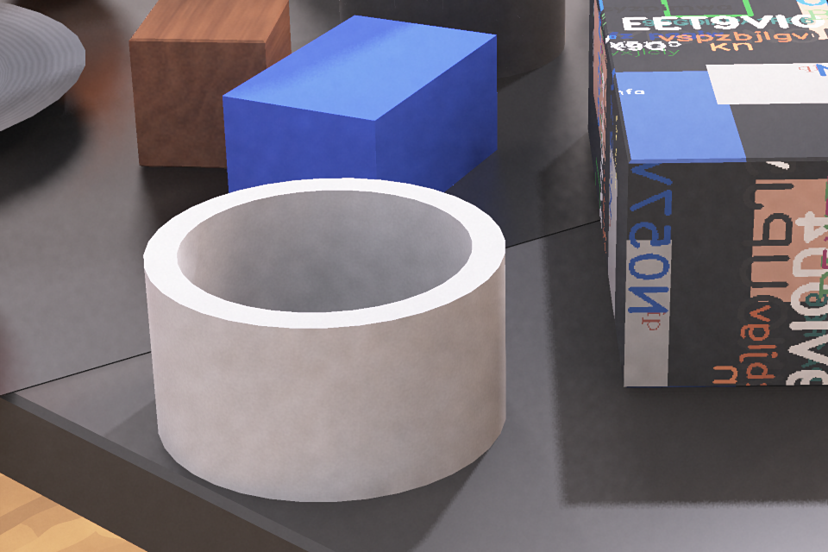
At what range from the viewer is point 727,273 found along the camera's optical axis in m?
0.558

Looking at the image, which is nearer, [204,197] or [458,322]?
[458,322]

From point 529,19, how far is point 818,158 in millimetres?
267

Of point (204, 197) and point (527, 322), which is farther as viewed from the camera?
point (204, 197)

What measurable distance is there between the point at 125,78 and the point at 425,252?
26.5 cm

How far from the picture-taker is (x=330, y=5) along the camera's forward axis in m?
0.883

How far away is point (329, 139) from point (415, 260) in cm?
8.7

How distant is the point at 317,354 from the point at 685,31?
0.622 feet

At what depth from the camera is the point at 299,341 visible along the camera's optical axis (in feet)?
1.662

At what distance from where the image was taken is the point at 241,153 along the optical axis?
674 mm

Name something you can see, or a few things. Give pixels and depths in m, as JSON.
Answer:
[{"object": "cube", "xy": [197, 73], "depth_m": 0.709}]

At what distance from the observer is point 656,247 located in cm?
55.6

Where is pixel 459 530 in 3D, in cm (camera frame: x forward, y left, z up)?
(51.2, -1.1, -6.1)

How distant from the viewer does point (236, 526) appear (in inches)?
20.71

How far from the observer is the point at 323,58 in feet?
2.291

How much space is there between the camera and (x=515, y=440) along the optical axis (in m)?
0.551

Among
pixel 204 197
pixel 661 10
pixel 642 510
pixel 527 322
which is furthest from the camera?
pixel 204 197

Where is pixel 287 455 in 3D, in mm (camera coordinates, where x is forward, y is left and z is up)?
(521, 31, -44)
